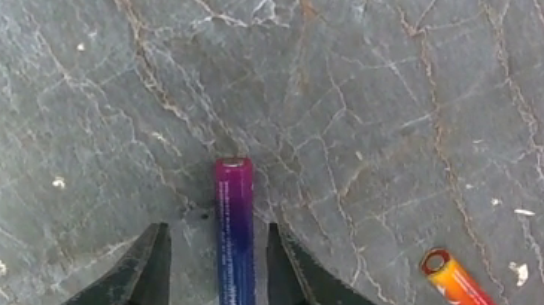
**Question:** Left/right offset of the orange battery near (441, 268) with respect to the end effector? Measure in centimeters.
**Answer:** Right by 6.8 cm.

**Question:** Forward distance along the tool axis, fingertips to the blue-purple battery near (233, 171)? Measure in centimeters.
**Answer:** Approximately 1.5 cm.

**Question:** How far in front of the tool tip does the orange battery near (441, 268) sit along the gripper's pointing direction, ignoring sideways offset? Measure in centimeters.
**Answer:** Approximately 0.6 cm.

